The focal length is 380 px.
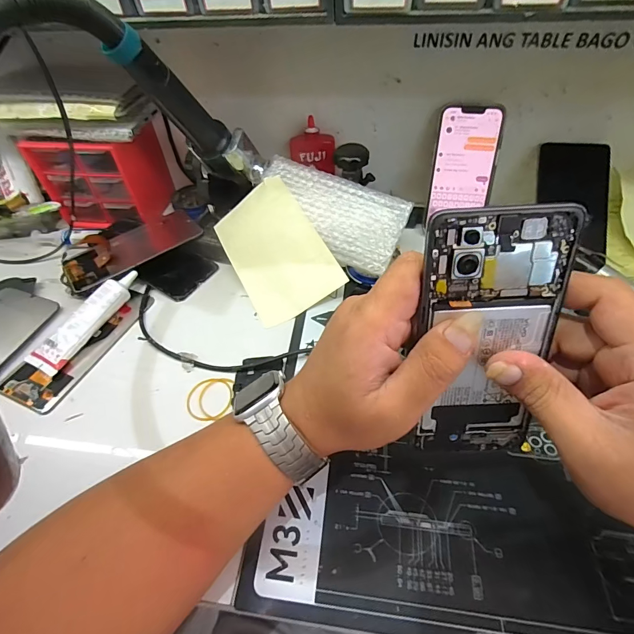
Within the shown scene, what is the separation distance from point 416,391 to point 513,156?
0.415 meters

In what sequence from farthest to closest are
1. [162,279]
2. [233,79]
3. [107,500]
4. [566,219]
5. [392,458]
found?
[162,279]
[233,79]
[392,458]
[107,500]
[566,219]

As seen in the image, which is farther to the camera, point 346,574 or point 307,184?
point 307,184

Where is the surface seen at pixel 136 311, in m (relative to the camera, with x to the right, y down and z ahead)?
(-0.206, -0.007, 0.440)

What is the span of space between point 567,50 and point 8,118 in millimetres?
609

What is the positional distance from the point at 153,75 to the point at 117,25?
46mm

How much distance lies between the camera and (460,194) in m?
0.474

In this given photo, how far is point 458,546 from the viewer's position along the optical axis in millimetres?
273

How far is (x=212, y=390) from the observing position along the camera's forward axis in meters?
0.369

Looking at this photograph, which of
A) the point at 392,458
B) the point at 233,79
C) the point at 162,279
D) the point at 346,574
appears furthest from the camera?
the point at 162,279

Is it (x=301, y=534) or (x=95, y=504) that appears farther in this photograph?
(x=301, y=534)

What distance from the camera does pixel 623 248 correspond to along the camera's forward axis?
462 mm

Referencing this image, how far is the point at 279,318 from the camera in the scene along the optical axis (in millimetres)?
419

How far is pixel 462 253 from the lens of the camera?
19.2cm

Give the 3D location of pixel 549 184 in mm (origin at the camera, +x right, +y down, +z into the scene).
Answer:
(275, -158, 456)

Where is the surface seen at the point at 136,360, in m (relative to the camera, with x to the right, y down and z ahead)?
(-0.188, 0.045, 0.399)

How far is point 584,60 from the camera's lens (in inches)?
15.84

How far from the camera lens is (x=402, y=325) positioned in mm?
209

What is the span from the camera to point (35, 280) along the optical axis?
47.3 cm

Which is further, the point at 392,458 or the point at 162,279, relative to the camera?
the point at 162,279

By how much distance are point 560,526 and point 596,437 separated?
0.132 meters

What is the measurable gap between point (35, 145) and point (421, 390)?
53.8 cm

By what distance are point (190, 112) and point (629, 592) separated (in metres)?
0.511
